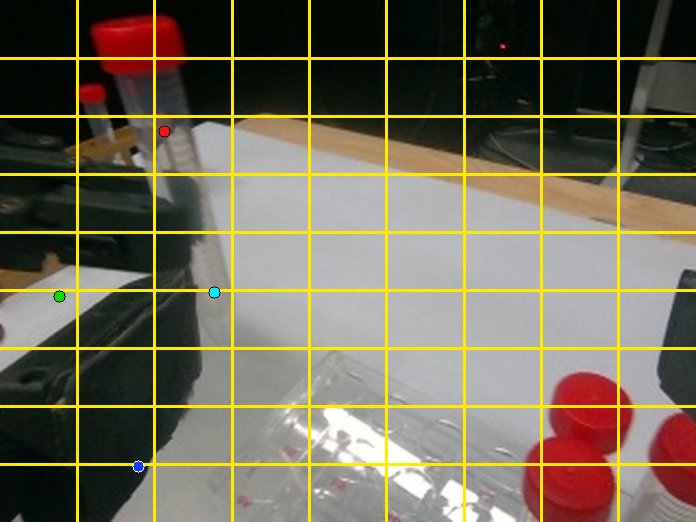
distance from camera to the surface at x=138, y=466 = 7.0 cm
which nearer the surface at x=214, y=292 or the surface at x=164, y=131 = the surface at x=164, y=131
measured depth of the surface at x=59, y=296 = 40.4 cm
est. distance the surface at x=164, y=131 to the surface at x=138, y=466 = 9.9 cm
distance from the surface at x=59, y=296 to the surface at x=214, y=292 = 29.9 cm
